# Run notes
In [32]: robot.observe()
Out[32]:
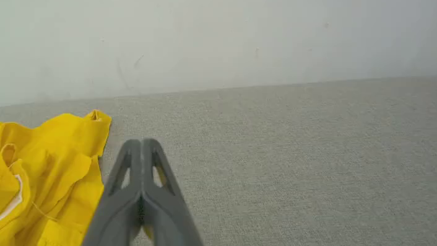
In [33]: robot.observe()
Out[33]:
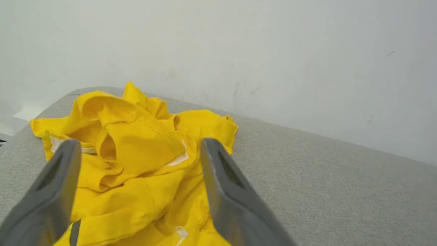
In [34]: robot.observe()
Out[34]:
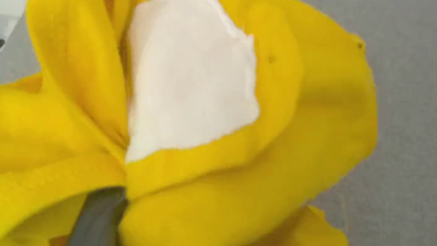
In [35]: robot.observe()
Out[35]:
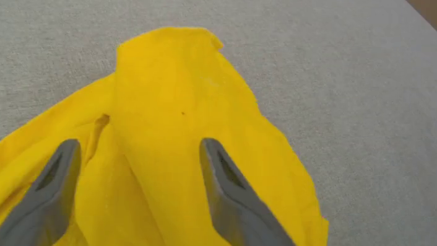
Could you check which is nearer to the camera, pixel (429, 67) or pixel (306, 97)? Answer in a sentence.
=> That would be pixel (306, 97).
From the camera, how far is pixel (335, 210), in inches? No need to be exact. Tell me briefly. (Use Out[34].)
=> Maybe 8 inches.
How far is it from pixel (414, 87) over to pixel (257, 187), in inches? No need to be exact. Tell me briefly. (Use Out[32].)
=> Approximately 13 inches.
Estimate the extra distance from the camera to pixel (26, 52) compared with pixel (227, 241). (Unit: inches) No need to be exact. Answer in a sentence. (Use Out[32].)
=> It's 10 inches deeper.
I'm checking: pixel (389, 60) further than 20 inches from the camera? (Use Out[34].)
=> no
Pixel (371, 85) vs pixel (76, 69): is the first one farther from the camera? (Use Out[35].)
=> yes
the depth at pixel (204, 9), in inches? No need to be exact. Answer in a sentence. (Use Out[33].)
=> Pixel (204, 9) sits about 24 inches away.
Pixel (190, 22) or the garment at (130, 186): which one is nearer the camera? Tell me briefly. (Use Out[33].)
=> Going with the garment at (130, 186).
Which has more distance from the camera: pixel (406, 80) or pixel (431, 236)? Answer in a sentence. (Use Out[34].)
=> Pixel (406, 80) is further away.
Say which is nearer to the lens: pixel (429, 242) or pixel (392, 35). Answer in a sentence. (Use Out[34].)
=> Pixel (429, 242) is the nearer one.
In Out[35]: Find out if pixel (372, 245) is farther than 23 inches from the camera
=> no
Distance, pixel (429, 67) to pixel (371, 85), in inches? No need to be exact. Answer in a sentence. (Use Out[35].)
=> My estimate is 8 inches.
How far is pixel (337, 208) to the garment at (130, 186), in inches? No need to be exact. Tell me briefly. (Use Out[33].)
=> Looks like 9 inches.
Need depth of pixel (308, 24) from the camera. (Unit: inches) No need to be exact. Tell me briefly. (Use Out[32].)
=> Depth: 24 inches.
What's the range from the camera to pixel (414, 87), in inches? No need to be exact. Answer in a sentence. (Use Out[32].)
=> I'd estimate 20 inches.
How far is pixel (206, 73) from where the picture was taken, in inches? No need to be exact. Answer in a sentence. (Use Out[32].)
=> That's 24 inches.
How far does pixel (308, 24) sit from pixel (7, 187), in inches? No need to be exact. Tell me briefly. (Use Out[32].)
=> About 22 inches apart.
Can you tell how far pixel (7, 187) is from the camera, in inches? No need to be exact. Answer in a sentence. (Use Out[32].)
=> The depth is 8 inches.
